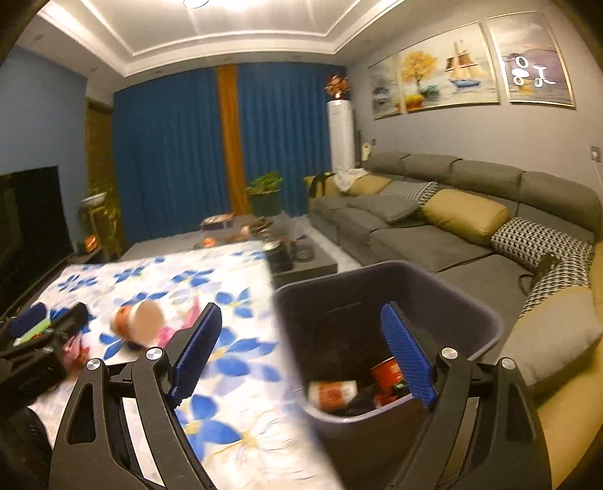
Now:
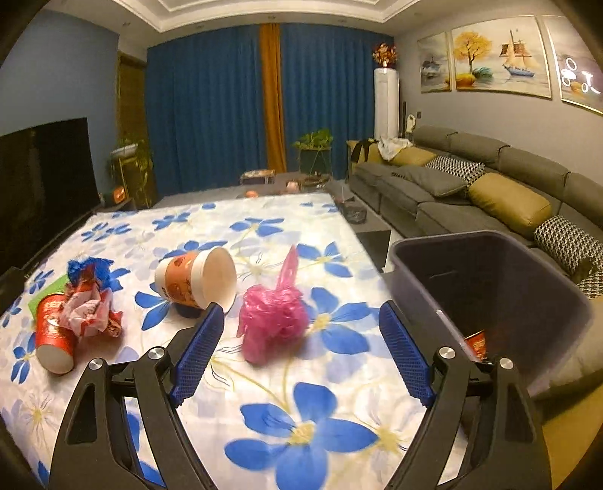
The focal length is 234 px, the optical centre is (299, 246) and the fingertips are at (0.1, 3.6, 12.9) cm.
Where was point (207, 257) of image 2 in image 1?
[138, 307]
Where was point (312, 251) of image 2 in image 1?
[227, 298]
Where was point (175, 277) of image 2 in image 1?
[120, 322]
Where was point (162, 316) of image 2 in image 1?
[117, 349]
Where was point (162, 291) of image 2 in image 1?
[116, 332]
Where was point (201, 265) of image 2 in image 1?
[134, 314]
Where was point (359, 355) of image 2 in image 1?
[241, 377]
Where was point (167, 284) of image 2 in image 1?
[117, 327]
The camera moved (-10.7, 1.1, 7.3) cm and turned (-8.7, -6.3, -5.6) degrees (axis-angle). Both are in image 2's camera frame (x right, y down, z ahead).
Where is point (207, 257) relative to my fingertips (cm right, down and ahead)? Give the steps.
Match in image 1: (138, 307)
Lens distortion: too large to triangulate
Depth by eye ~ 21.5 cm
Right of the camera ~ -9.0 cm
Down from the camera ~ 1.0 cm
Offset = (right, down, depth) - fingertips = (-9.0, 1.0, 21.5) - (0.1, 3.6, 12.9) = (-9.1, -2.6, 8.6) cm
Between the fingers? no
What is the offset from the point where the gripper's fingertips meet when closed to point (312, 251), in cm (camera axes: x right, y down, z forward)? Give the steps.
Match in image 1: (227, 298)
Lens distortion: too large to triangulate
Depth by eye ~ 34.4 cm
Right of the camera = (x - centre x) * depth / focal length = (312 - 299) * 34.4 / 234 = 1.9 cm
Down from the camera = (y - centre y) * depth / focal length = (251 - 246) * 34.4 / 234 = 0.7 cm
Offset = (right, down, depth) - fingertips = (1.9, 0.7, 34.4) - (0.1, 3.6, 12.9) = (1.8, -2.9, 21.5) cm
Between the fingers? no
